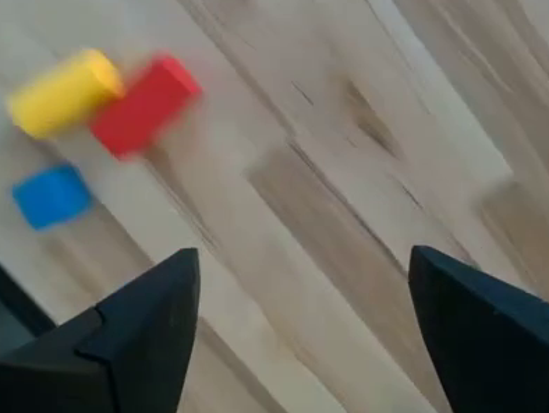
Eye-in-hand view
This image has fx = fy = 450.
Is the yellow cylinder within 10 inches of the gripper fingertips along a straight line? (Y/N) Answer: Y
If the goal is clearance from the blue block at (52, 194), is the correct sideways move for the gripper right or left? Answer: right
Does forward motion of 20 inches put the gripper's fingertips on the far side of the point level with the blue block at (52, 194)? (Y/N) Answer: Y
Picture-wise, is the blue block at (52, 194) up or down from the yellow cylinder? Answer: down
